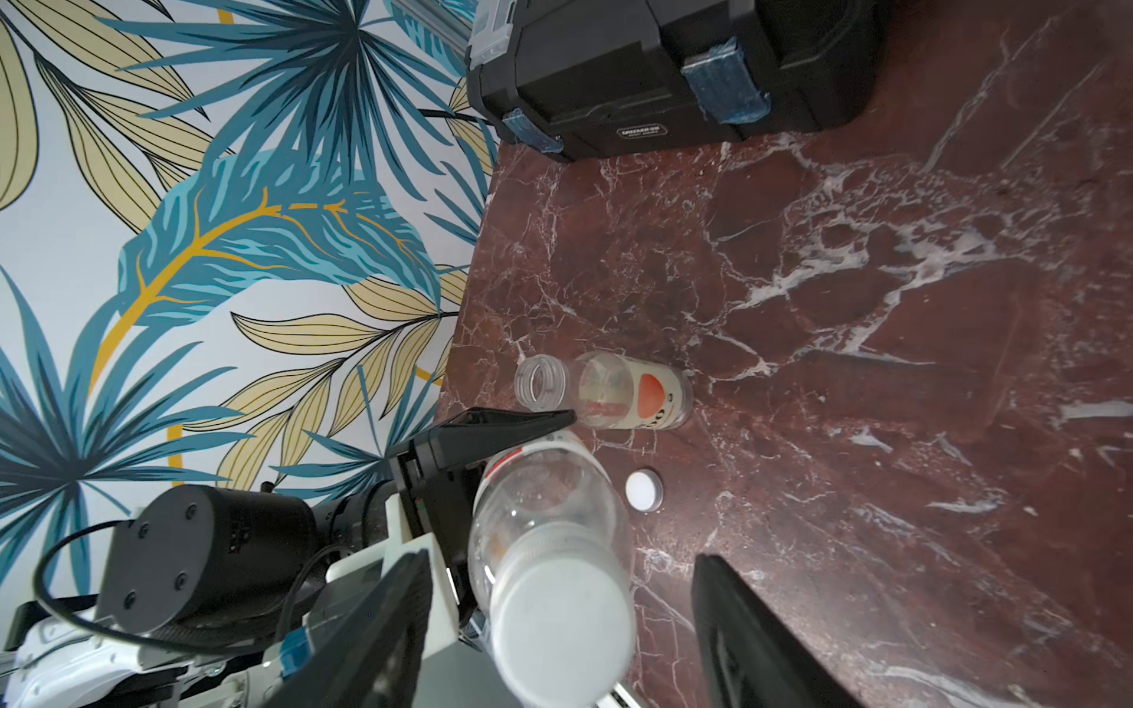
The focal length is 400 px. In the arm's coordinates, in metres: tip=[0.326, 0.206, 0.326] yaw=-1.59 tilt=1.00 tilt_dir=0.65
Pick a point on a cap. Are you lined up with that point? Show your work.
Cap: pixel (561, 630)
Where the gripper would land if lowered straight down: (584, 568)
Gap right in the picture ~ -0.006 m
Gap up in the picture ~ -0.014 m
Picture right, in the arm's axes = (cos(yaw), sin(yaw)) = (cos(-1.59), sin(-1.59)) = (-0.019, -1.000)
Picture up, in the arm's axes = (-sin(yaw), cos(yaw)) = (1.000, -0.019)
Move = gap right * picture right + gap up * picture up = -0.006 * (-0.019, -1.000) + (-0.014) * (1.000, -0.019) = (-0.014, 0.006) m
Goal = tip + move = (0.326, 0.206) + (-0.014, 0.006) = (0.312, 0.212) m
Distance to move = sqrt((-0.014)**2 + 0.006**2) = 0.015 m
Lined up (within 0.02 m)? 0.015 < 0.02, so yes
